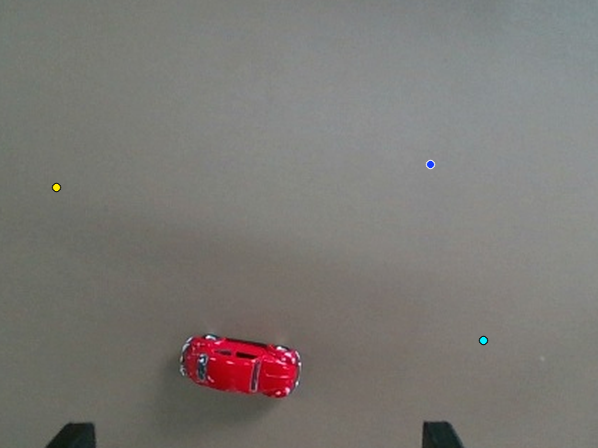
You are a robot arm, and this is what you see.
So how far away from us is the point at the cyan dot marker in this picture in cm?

53.1

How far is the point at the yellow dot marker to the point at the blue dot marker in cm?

35.1

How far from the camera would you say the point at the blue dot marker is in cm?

51.4

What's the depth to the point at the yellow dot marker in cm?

51.7

